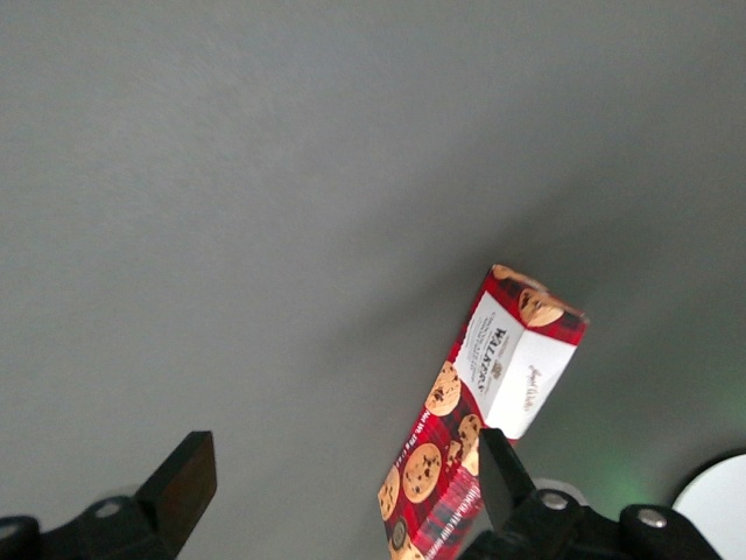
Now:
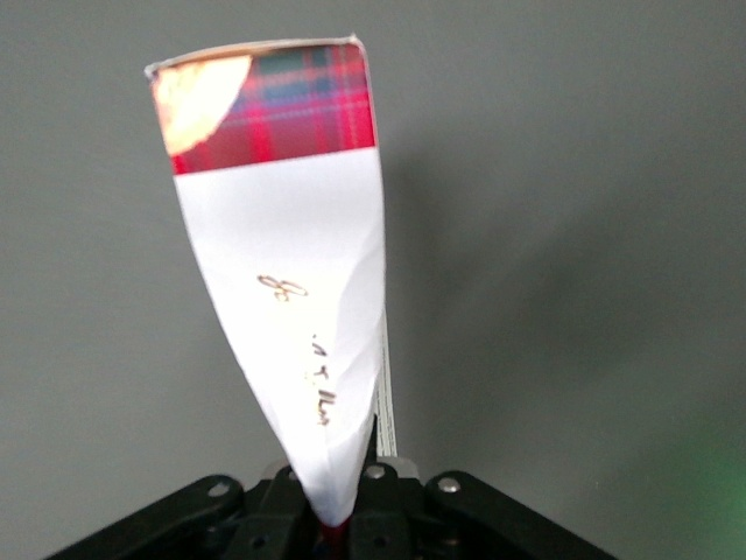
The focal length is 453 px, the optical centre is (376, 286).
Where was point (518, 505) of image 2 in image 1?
on the gripper
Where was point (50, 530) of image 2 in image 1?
[49, 498]
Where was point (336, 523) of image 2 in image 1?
moved
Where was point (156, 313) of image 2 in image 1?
[152, 327]
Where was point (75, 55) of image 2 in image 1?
[93, 113]
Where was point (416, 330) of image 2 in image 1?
[368, 353]
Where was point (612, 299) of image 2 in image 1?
hidden
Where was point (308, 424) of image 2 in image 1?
moved
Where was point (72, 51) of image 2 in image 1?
[91, 111]
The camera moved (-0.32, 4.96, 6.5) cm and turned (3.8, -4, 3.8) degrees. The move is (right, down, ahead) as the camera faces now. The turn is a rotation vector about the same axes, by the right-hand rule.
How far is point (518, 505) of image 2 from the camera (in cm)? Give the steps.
Same point in image 1: it moves with the camera, so can't triangulate
Depth by eye: about 10.1 cm
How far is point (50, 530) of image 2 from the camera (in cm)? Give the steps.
Same point in image 1: (49, 498)
Lens distortion: small
With the camera's turn undone = (49, 498) rotated by (-3.8, 4, -3.8) degrees = (100, 545)
Shift in x = 100 - 50 = 50 px
Pixels from centre = 100 - 376 = -276 px
Depth = (focal length * move right - pixels from centre * move ahead) / shift = (453 * (-0.32) - (-276) * 6.5) / 50 = (-144.96 - (-1794)) / 50 = 1649.04 / 50 = 33.0 cm
